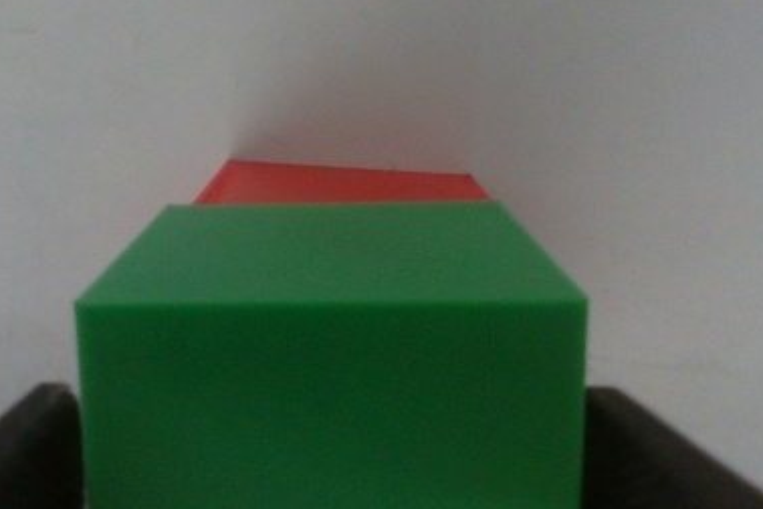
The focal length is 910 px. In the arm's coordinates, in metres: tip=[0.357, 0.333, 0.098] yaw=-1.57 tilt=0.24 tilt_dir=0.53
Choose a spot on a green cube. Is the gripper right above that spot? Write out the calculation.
Green cube: at (332, 402)
Where the gripper would land: (321, 452)
Offset right in the image ≈ 0.002 m
Offset up in the image ≈ 0.014 m
Image right, in the arm's axes = (cos(yaw), sin(yaw)) = (cos(-1.57), sin(-1.57)) = (0.001, -1.000)
Image up, in the arm's axes = (-sin(yaw), cos(yaw)) = (1.000, 0.001)
Move = offset right × image right + offset up × image up = 0.002 × (0.001, -1.000) + 0.014 × (1.000, 0.001) = (0.014, -0.002) m
New position = tip + move = (0.357, 0.333) + (0.014, -0.002) = (0.371, 0.331) m
Length of the move = √(0.014² + (-0.002)²) = 0.014 m
Lined up (within 0.02 m)? 0.014 < 0.02, so yes
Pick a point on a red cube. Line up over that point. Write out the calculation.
Red cube: at (342, 184)
Where the gripper would land: (321, 452)
Offset right in the image ≈ -0.001 m
Offset up in the image ≈ 0.028 m
Image right, in the arm's axes = (cos(yaw), sin(yaw)) = (cos(-1.57), sin(-1.57)) = (0.001, -1.000)
Image up, in the arm's axes = (-sin(yaw), cos(yaw)) = (1.000, 0.001)
Move = offset right × image right + offset up × image up = -0.001 × (0.001, -1.000) + 0.028 × (1.000, 0.001) = (0.028, 0.001) m
New position = tip + move = (0.357, 0.333) + (0.028, 0.001) = (0.385, 0.334) m
Length of the move = √(0.028² + 0.001²) = 0.028 m
Lined up before moving (within 0.02 m)? 0.028 ≥ 0.02, so no
